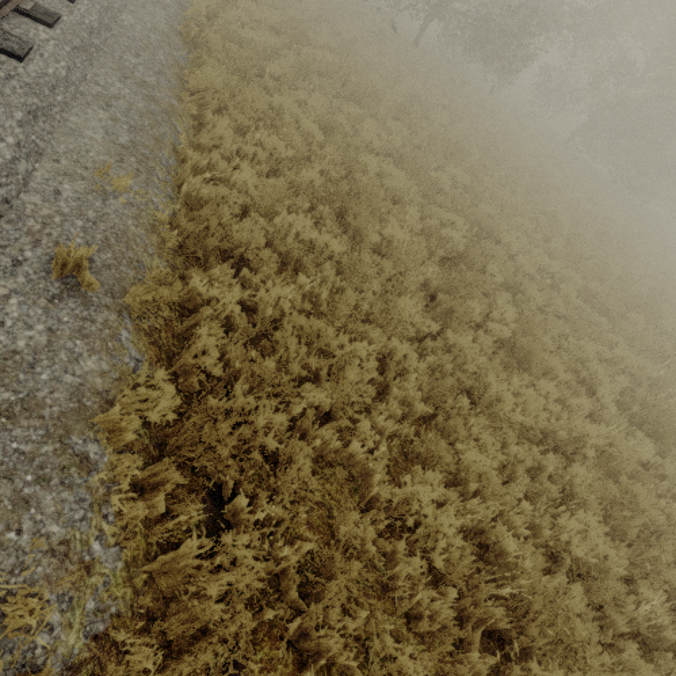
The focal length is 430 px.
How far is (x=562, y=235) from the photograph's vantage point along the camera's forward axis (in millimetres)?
13408

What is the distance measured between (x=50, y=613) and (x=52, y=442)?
0.93 m

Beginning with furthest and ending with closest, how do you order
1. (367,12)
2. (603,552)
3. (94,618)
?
(367,12) > (603,552) > (94,618)

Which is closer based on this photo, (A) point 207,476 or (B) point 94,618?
(B) point 94,618

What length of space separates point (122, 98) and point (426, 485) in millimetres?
5896

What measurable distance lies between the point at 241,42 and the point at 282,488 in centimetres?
1047

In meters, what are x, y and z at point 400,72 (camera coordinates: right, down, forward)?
(2.72, -11.70, 18.23)

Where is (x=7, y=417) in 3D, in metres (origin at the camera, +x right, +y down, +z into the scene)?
(-2.00, 0.48, 2.57)

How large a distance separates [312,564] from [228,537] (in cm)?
102

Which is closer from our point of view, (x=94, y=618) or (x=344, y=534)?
(x=94, y=618)

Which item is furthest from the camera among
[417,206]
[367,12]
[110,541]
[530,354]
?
[367,12]

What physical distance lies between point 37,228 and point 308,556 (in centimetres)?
352

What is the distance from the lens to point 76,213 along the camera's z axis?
376 cm

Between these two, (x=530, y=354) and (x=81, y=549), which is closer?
(x=81, y=549)

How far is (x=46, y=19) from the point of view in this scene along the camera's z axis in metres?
5.07

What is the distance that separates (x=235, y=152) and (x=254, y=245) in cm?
247

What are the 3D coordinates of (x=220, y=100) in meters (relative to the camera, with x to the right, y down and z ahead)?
(-2.08, -4.19, 7.19)

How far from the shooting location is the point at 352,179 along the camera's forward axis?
833 cm

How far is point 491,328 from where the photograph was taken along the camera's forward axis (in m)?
7.39

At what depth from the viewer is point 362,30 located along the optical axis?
2079 centimetres

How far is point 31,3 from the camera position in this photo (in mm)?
5104

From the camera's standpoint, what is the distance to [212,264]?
4.78 m

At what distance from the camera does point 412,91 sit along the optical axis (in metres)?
16.8
